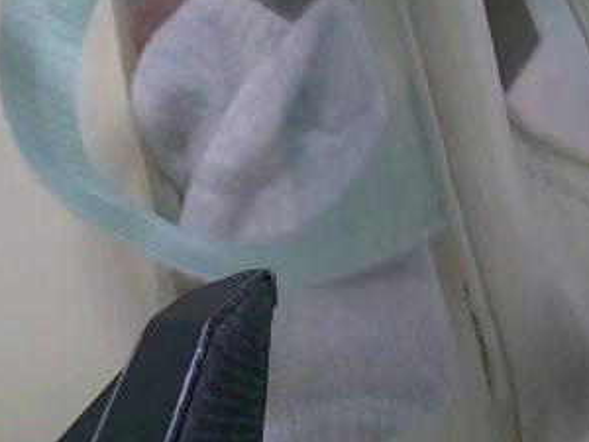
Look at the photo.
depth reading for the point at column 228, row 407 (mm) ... 77
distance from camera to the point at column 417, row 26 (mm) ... 100
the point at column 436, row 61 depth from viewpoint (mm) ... 98
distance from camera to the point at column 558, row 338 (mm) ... 93
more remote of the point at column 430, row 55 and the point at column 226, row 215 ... point at column 226, row 215
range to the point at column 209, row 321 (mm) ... 79
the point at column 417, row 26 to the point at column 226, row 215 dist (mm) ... 88
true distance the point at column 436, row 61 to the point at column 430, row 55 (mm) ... 1
